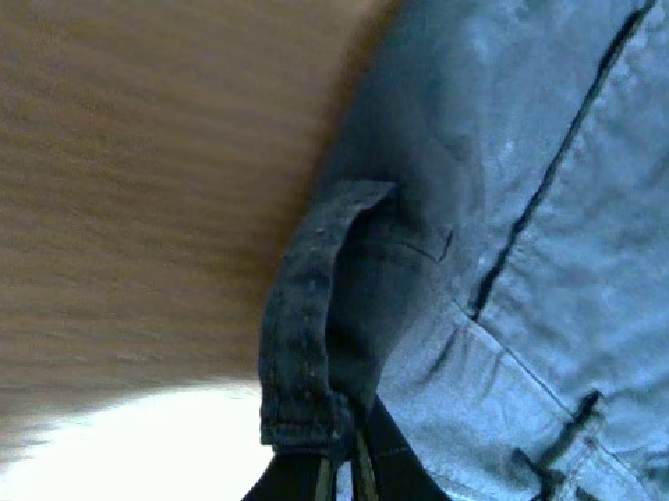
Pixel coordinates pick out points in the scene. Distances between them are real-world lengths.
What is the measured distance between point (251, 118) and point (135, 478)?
0.261 ft

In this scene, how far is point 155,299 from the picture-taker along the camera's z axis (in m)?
0.086

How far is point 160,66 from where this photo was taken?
0.245 feet

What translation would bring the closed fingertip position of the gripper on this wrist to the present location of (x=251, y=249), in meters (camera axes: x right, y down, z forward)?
(-0.018, -0.034, -0.002)

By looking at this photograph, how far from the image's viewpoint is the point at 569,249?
0.147m

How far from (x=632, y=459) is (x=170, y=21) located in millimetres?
247

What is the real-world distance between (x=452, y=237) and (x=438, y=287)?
0.047ft

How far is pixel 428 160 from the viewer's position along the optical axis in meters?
0.112

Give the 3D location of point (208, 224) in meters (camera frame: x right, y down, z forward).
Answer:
(-0.024, -0.005, 0.087)

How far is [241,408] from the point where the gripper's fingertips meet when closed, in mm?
24

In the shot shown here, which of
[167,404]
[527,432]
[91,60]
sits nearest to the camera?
[91,60]

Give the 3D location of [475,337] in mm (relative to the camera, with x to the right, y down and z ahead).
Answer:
(44, 27, 138)

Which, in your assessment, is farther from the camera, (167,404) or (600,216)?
(600,216)

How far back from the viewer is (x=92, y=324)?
82mm

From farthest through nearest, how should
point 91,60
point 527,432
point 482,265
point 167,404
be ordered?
point 527,432 > point 482,265 > point 167,404 > point 91,60

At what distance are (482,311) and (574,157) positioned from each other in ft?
0.180

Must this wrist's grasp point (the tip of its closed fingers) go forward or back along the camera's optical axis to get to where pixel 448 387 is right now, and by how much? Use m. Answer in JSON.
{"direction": "forward", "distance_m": 0.044}

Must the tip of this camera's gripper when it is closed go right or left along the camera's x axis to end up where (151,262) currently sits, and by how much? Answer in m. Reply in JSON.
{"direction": "left", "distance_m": 0.034}

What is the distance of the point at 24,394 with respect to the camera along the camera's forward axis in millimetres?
82

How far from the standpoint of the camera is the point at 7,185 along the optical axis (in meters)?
0.070

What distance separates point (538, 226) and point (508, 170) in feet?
0.076

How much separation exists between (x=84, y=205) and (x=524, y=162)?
0.112 m

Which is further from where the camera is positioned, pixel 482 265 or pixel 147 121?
pixel 482 265

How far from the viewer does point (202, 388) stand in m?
0.098

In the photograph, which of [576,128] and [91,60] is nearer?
[91,60]

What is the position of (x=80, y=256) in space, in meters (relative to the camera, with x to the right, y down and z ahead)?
(-0.043, 0.001, 0.078)

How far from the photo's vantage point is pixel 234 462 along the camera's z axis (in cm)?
10.8
